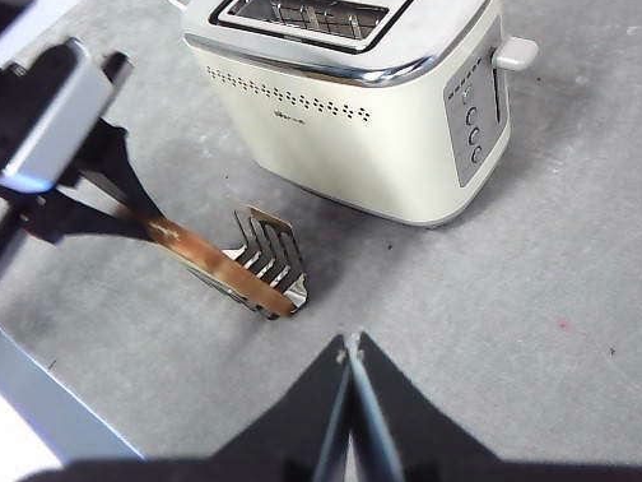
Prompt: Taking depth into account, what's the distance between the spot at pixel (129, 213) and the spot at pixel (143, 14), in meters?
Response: 0.627

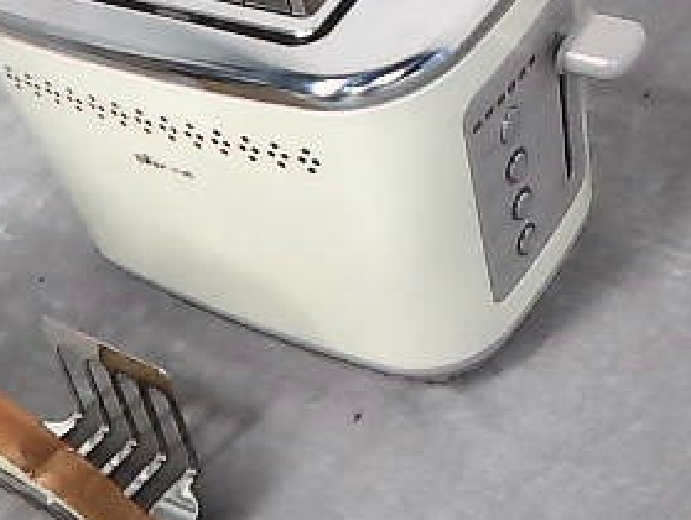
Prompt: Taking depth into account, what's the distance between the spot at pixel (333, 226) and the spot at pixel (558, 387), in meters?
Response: 0.134

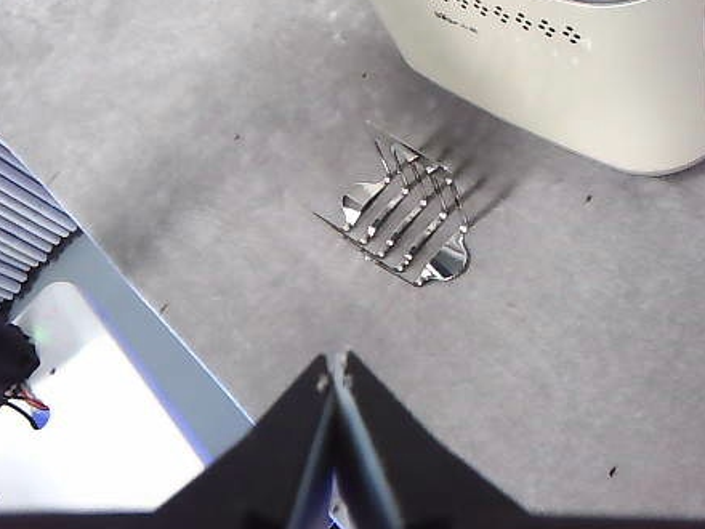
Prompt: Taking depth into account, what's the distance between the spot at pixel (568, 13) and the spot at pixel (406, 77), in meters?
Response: 0.242

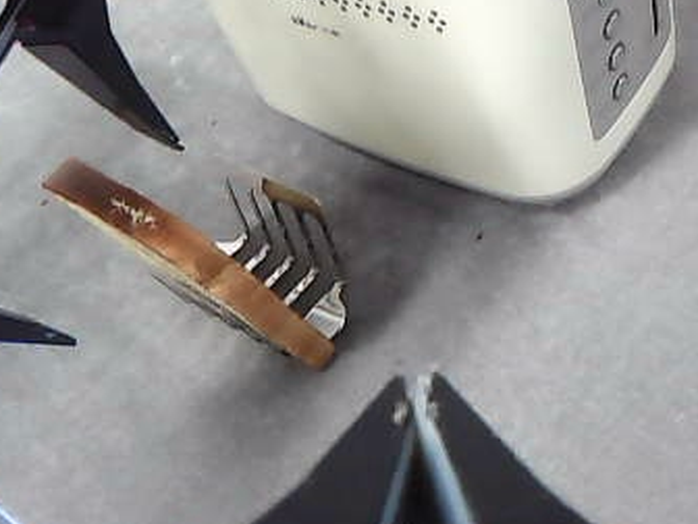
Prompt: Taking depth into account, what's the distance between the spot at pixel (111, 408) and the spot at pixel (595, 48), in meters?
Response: 0.314

